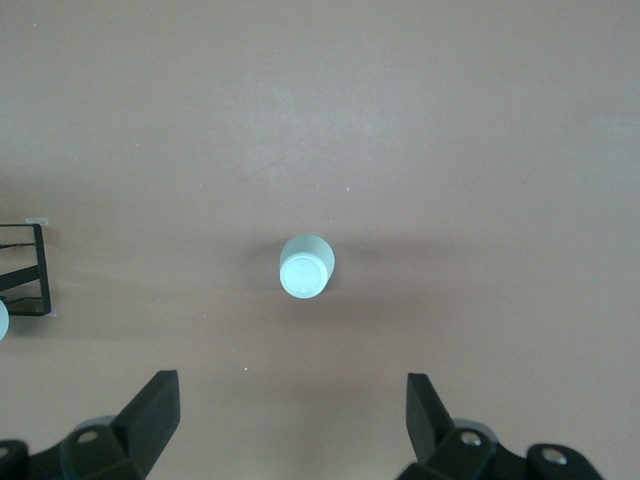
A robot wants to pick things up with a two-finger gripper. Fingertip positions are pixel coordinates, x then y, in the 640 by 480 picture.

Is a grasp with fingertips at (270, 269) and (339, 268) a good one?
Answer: Yes

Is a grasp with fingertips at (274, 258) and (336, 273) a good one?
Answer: Yes

